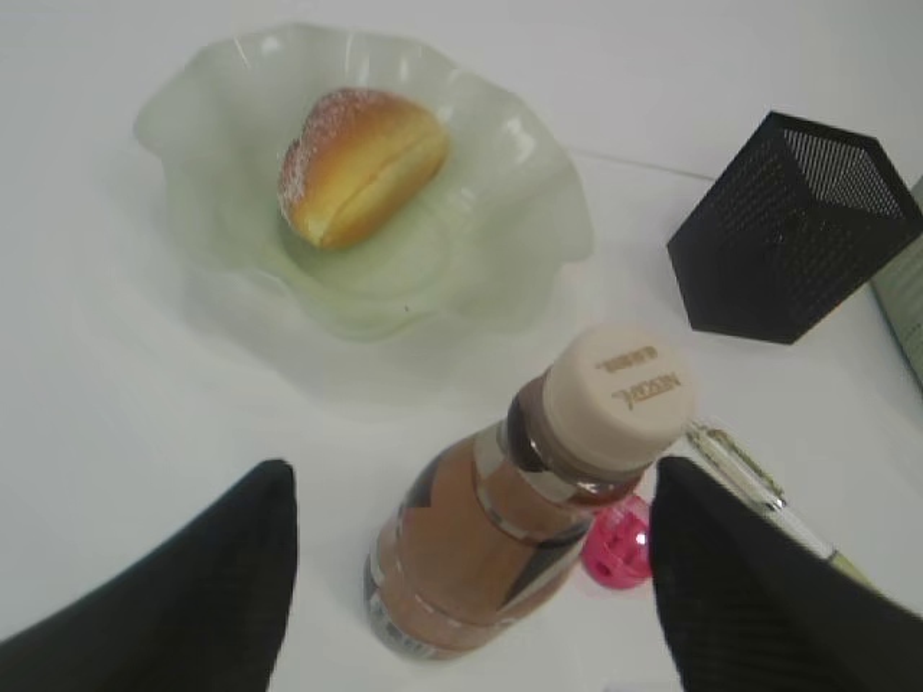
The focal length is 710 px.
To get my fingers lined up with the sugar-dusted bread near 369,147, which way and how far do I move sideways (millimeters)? Seen from the wrist camera, the sugar-dusted bread near 369,147 is offset from the fingertips by 47 millimeters left.
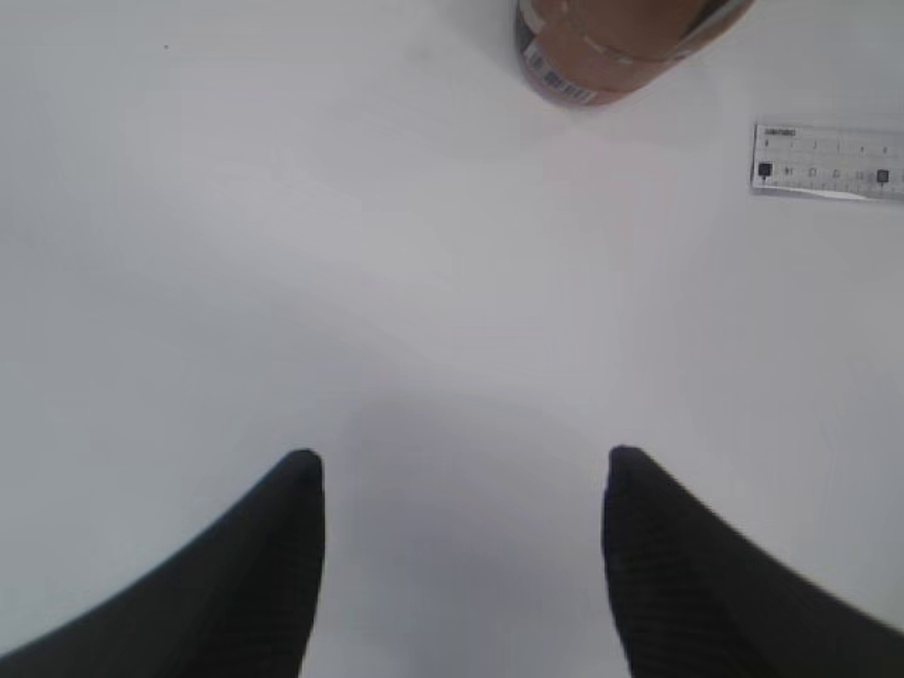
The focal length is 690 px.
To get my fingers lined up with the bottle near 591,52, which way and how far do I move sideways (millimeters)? Seen from the wrist camera, the bottle near 591,52 is offset from the fingertips by 39 millimeters right.
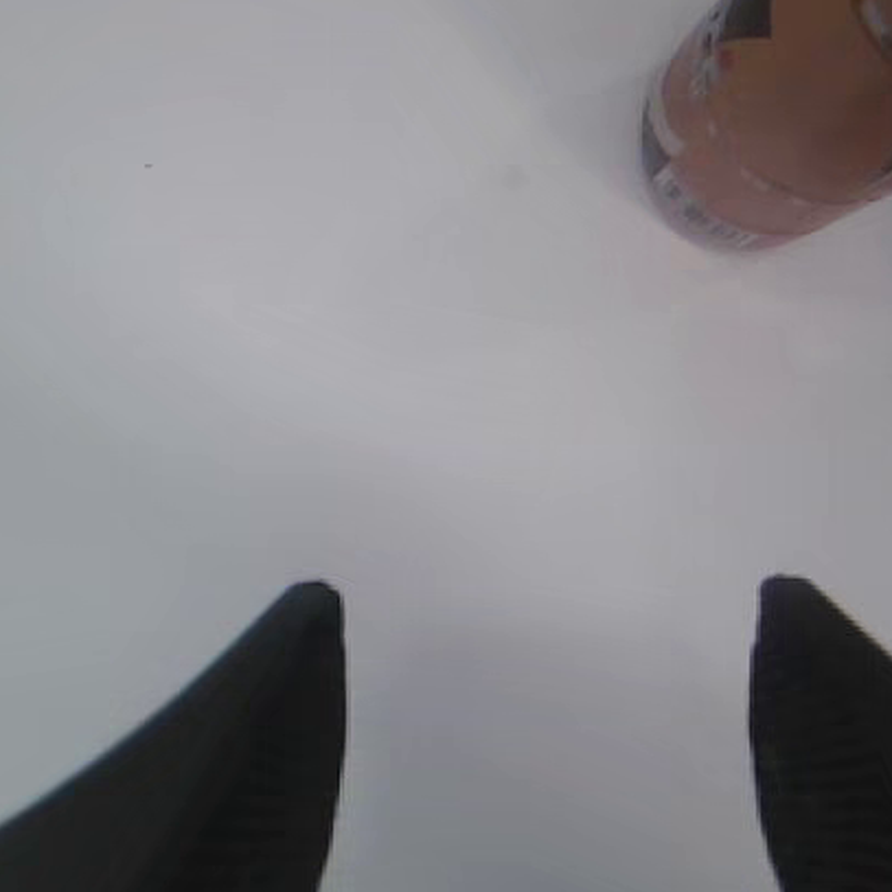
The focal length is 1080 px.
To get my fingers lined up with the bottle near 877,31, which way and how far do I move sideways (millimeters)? Seen from the wrist camera, the bottle near 877,31 is offset from the fingertips by 54 millimeters right.
